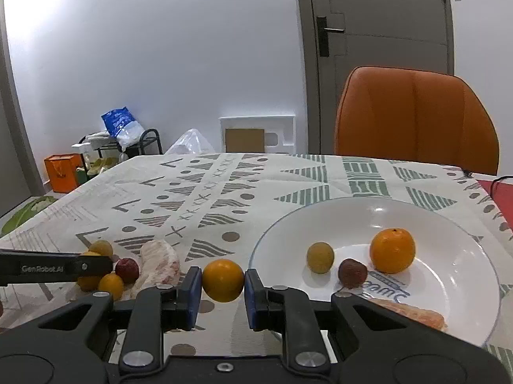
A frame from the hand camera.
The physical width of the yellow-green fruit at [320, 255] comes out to 24 mm.
